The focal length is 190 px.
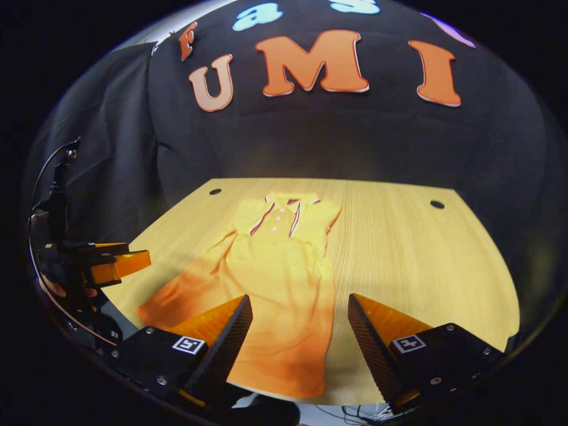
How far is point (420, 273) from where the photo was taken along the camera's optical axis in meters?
0.267

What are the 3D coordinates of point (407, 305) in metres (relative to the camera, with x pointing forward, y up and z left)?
(0.218, -0.164, -0.191)

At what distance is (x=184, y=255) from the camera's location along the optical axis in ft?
1.313

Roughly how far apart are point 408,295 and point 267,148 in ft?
2.232

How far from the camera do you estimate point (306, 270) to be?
0.317m

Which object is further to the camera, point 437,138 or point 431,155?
point 431,155

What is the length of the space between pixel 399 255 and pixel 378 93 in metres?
0.518

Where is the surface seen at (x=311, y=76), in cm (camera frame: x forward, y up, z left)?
(44.2, 48.1, -7.4)

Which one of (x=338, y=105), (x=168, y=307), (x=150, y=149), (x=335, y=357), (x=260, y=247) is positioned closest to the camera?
(x=335, y=357)

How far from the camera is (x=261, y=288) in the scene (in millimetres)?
293

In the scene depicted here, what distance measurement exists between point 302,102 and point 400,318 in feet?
2.133

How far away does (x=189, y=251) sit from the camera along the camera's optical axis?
0.416 metres

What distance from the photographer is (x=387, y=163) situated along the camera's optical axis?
0.564m

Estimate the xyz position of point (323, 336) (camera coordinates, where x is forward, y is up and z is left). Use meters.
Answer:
(0.204, -0.190, -0.050)

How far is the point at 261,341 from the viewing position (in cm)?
20.6

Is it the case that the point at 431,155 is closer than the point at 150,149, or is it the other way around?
the point at 431,155

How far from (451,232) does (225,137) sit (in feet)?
2.836

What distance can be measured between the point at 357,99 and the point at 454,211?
49.0 centimetres

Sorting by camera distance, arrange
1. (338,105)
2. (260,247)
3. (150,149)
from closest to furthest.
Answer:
(260,247), (338,105), (150,149)

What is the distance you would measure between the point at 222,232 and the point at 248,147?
43.7 cm

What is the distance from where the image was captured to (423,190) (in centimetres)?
54.7

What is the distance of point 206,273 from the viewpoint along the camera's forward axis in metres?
0.330
